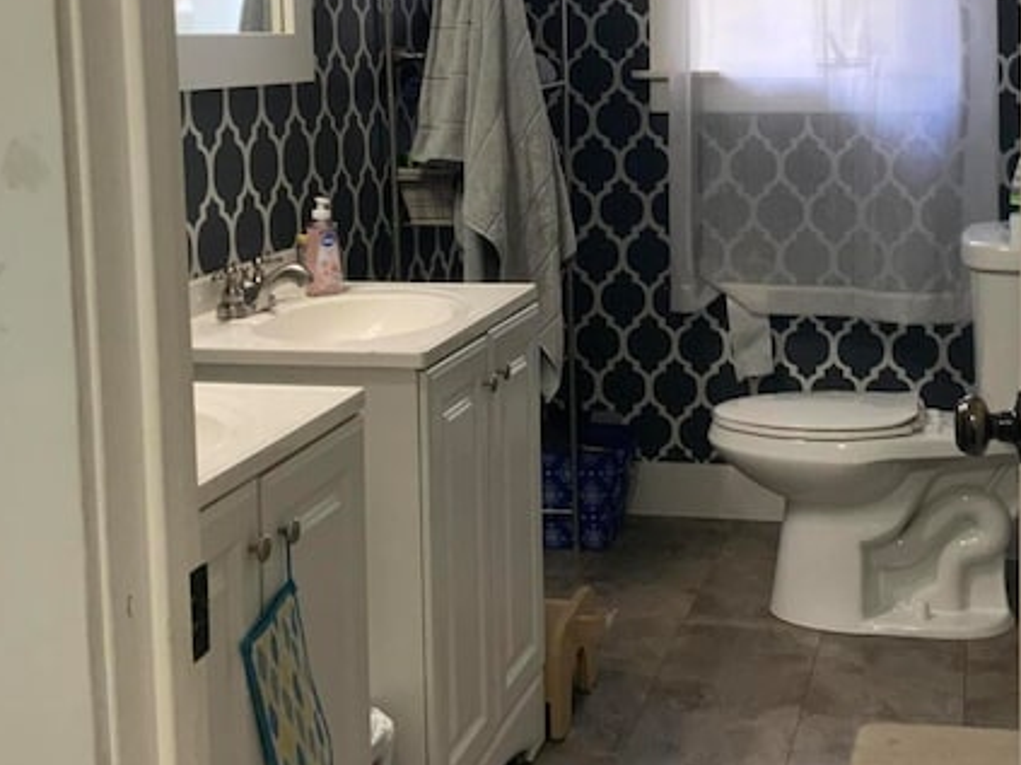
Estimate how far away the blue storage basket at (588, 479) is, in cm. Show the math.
Endpoints: (588, 423), (588, 552)
True size ≈ 32.6 cm
Size in pixels = 552 - 423 = 129 px
Focal length ≈ 1660 px
Distance = focal length × true size / size in pixels = 1660 × 32.6 / 129 = 419.5 cm
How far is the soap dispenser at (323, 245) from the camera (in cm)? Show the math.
Endpoints: (318, 195), (333, 294)
True size ≈ 17.9 cm
Size in pixels = √((333 - 318)² + (294 - 195)²) = 100 px
Distance = focal length × true size / size in pixels = 1660 × 17.9 / 100 = 297.1 cm
